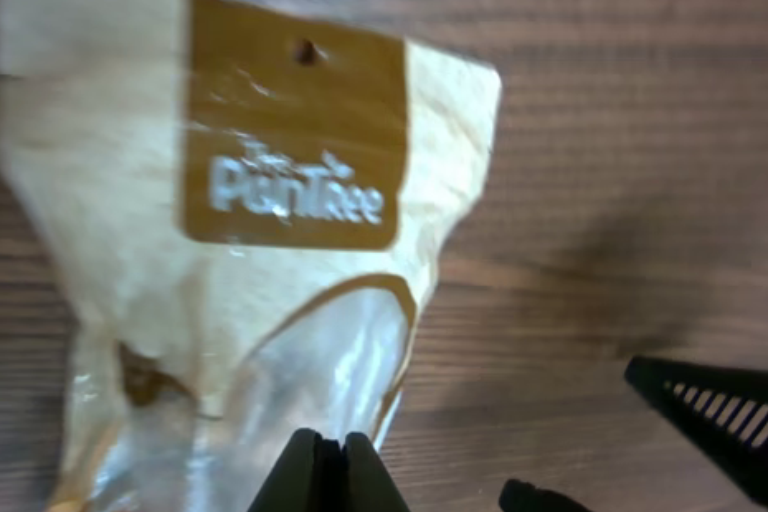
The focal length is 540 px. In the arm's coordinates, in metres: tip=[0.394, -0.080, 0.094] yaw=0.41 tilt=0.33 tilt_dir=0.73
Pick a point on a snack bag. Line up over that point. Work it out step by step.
Snack bag: at (241, 147)
Where the gripper would land: (259, 316)
Offset right in the picture ≈ -0.001 m
Offset up in the picture ≈ 0.045 m
Picture right, in the arm's axes = (cos(yaw), sin(yaw)) = (cos(0.41), sin(0.41)) = (0.917, 0.399)
Picture up, in the arm's axes = (-sin(yaw), cos(yaw)) = (-0.399, 0.917)
Move = offset right × picture right + offset up × picture up = -0.001 × (0.917, 0.399) + 0.045 × (-0.399, 0.917) = (-0.019, 0.041) m
Target = tip + move = (0.394, -0.080) + (-0.019, 0.041) = (0.375, -0.039) m
Distance to move = √((-0.019)² + 0.041²) = 0.045 m
Lined up already (within 0.02 m)? 0.045 ≥ 0.02, so no
